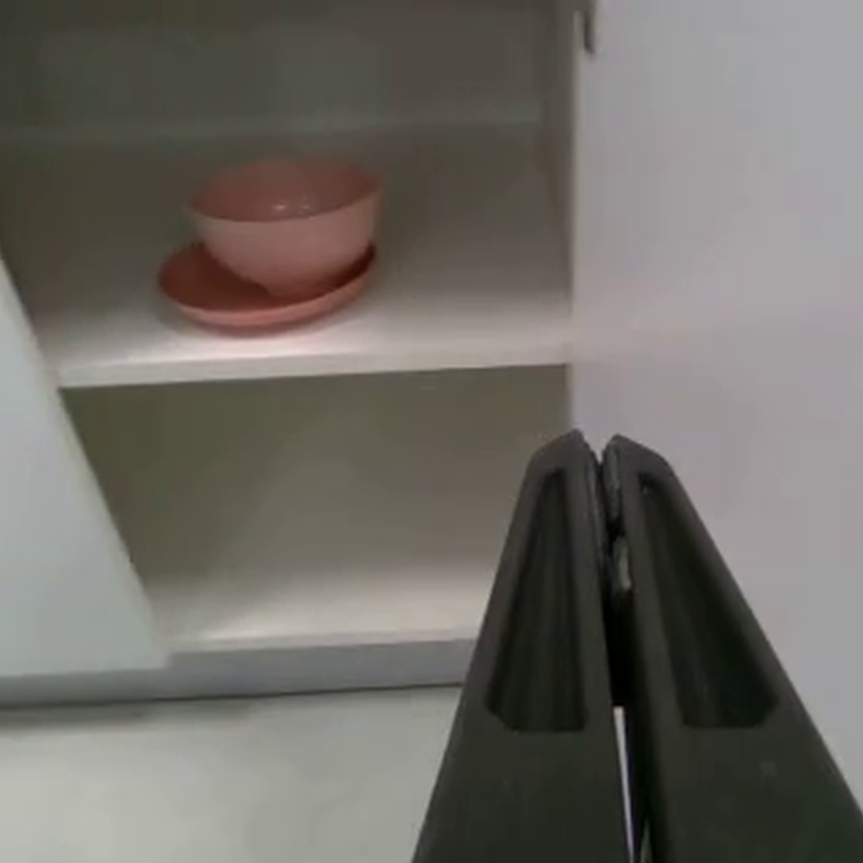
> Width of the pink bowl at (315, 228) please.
12 cm
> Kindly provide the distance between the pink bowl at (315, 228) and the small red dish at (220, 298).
9 cm
